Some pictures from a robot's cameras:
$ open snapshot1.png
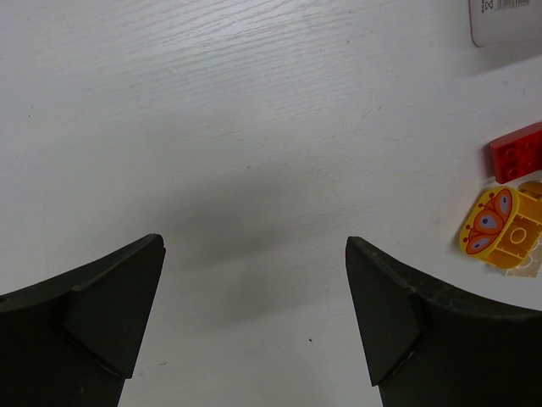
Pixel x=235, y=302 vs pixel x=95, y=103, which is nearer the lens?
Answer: pixel x=95, y=103
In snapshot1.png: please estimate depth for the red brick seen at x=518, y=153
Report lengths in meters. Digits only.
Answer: 0.258
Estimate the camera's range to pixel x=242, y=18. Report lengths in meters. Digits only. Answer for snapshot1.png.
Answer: 0.231
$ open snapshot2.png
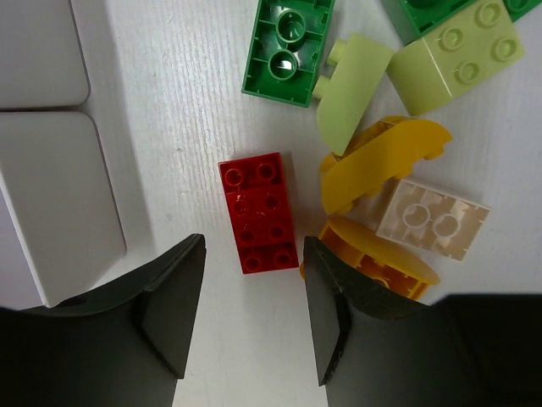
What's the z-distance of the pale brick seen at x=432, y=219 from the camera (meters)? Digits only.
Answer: 0.164
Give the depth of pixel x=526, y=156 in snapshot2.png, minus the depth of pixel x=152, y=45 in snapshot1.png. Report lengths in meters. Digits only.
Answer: -0.059
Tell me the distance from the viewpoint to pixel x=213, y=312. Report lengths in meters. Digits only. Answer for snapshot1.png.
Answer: 0.296
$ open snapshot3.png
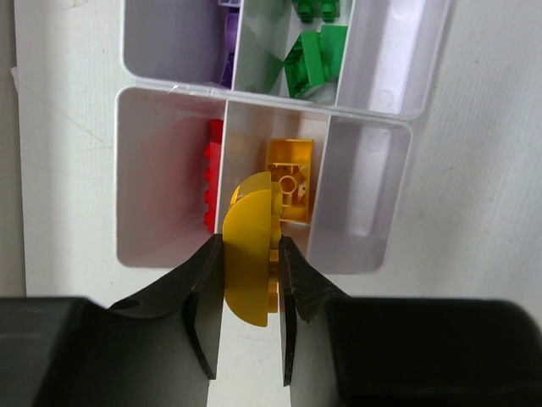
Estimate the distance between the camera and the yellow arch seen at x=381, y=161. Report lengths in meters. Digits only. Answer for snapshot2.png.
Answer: 0.148
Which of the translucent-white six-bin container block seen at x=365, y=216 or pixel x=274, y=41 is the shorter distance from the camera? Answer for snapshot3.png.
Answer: pixel x=274, y=41
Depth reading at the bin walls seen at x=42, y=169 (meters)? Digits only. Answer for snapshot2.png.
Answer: 0.144
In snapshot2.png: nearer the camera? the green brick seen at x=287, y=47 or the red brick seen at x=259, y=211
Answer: green brick
